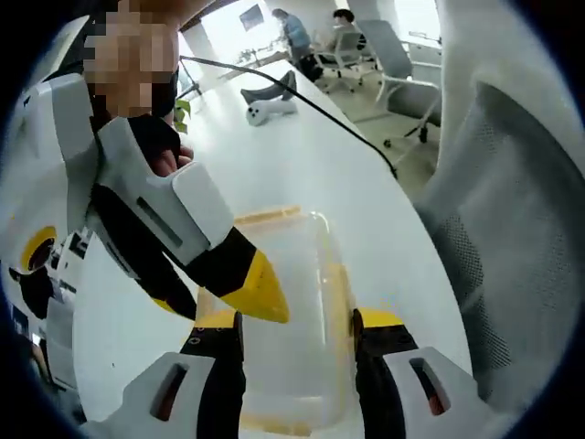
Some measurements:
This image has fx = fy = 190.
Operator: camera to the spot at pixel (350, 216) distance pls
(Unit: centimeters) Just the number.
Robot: 23.1
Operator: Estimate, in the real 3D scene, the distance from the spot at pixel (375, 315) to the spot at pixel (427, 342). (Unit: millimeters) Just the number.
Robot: 116
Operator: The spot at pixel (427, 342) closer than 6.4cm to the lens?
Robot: No.
